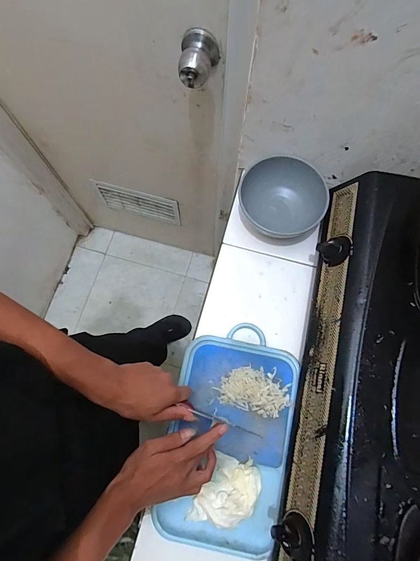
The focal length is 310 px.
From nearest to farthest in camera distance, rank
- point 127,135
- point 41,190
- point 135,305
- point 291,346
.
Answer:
point 291,346, point 127,135, point 41,190, point 135,305

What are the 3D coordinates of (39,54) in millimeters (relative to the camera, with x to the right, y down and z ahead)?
(-368, -487, 677)

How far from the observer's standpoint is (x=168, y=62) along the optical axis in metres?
0.588

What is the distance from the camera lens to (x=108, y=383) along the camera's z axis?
0.406 metres

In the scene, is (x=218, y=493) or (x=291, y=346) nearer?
(x=218, y=493)

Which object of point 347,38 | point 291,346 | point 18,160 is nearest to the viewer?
point 347,38

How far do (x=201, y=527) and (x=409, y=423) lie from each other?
1.141 ft

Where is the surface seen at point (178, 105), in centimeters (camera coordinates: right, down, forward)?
(-7.0, -38.2, 68.6)

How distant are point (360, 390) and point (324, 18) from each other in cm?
47.3

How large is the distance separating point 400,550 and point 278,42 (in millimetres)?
661

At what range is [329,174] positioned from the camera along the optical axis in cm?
62.5

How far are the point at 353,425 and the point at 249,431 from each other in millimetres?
161

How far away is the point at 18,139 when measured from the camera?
2.958 ft

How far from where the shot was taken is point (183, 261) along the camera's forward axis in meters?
1.489

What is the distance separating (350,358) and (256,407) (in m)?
0.170

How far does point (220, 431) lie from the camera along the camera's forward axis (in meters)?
0.451

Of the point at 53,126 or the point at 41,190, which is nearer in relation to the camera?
the point at 53,126

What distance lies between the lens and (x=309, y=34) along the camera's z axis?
39.4 centimetres

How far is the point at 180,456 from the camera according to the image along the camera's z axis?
445mm

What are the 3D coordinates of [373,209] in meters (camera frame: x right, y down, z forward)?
(0.266, -0.115, 0.509)

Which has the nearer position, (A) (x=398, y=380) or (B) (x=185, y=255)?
(A) (x=398, y=380)

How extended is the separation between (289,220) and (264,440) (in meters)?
0.408

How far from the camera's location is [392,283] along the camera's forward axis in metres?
0.479
